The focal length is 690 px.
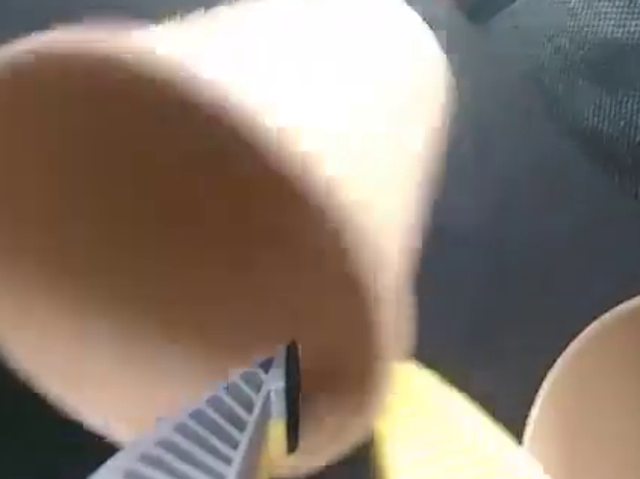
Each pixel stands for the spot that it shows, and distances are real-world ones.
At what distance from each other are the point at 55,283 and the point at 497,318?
0.442ft

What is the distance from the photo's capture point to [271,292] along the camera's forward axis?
0.523ft

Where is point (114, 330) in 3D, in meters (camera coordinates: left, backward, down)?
(0.041, -0.137, 0.018)

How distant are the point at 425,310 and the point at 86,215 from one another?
0.10 meters

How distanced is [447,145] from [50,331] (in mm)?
171

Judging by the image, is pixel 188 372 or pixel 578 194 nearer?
pixel 188 372

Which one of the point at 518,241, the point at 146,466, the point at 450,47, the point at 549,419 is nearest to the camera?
the point at 146,466

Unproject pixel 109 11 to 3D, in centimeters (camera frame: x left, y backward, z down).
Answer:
(5.9, -19.4, -6.4)

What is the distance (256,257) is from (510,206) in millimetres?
131

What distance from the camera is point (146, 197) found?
0.493 ft

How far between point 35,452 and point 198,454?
0.04 metres

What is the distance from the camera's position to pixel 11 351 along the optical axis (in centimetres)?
12.0

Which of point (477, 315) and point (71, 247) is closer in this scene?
point (71, 247)

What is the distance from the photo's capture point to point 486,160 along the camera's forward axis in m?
0.27

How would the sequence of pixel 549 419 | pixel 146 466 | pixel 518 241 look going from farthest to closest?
pixel 518 241 → pixel 549 419 → pixel 146 466

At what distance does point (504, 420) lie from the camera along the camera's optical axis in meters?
0.19

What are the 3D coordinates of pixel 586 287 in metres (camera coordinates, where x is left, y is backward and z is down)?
(-0.099, -0.255, 0.018)

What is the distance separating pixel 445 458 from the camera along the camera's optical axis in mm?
96

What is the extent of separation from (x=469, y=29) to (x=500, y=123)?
0.213 ft

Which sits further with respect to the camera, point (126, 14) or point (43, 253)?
point (126, 14)

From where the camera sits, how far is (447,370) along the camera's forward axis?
188 mm

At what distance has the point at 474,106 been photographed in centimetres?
28.9

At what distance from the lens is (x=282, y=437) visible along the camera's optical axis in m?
0.12
